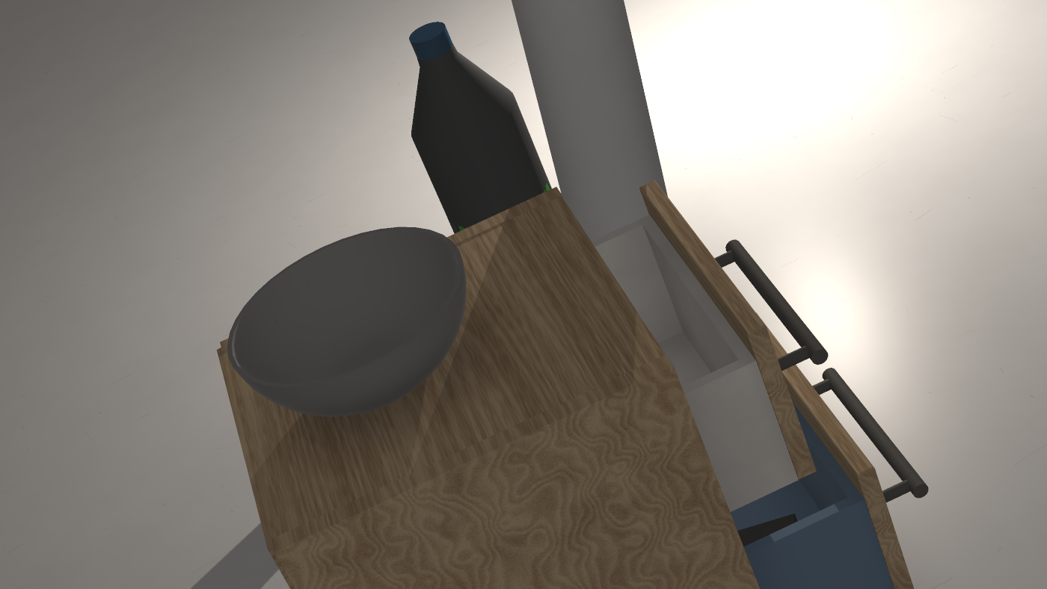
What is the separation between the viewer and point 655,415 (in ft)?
3.64

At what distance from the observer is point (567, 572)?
1147 mm

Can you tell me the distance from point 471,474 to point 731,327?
0.19 m

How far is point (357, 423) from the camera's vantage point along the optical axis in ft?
3.80

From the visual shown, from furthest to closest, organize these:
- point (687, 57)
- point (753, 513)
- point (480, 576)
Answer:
point (687, 57) > point (753, 513) > point (480, 576)

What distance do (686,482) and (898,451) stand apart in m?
0.21

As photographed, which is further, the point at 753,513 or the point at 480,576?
the point at 753,513

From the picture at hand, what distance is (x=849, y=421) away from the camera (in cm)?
144.5

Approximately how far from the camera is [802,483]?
54.40 inches

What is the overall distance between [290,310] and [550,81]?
0.25 metres

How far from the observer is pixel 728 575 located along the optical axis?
1181 millimetres

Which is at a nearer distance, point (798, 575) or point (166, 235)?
point (798, 575)

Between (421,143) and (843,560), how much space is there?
0.50 metres

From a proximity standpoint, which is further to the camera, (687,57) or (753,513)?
(687,57)

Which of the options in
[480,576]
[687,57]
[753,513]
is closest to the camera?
[480,576]

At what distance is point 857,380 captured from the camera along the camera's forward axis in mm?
1480

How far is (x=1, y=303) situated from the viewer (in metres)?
2.08

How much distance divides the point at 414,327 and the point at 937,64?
2.577 feet

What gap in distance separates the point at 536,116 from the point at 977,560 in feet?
2.78

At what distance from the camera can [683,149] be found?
1843 millimetres

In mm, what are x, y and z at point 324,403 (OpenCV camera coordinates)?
(-115, 63, 1119)

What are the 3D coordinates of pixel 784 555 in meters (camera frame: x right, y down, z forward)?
(0.163, 0.164, 1.214)

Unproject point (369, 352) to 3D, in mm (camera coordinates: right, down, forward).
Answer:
(-97, 36, 1210)
